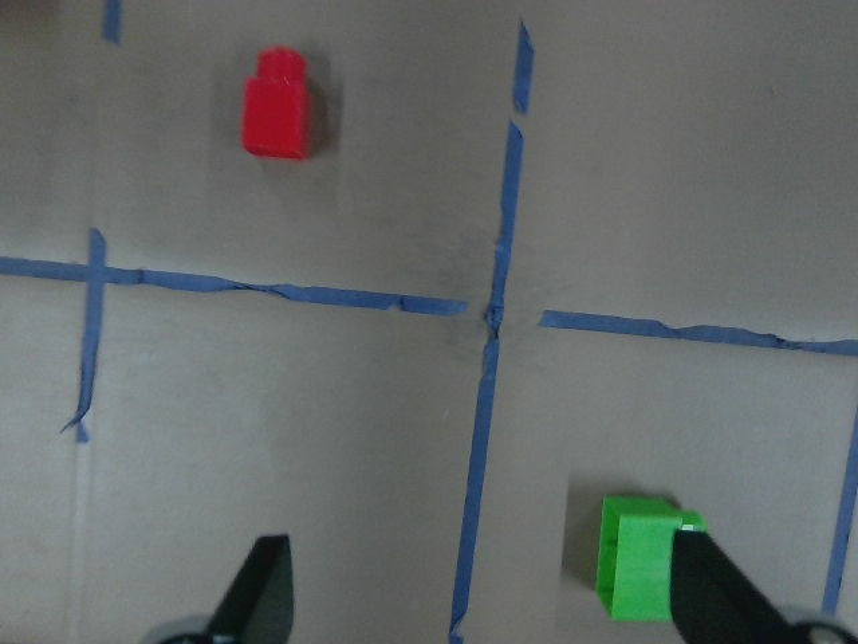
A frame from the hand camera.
[request] Which is horizontally closer to the image's right edge, the green block @ (638,523) or the red block @ (275,128)?
[A] the green block [B] the red block
[reply] A
[request] On a mirror-reversed display of this view, which side of the red block @ (275,128) would the green block @ (638,523) show up on, right or left?
[A] right [B] left
[reply] B
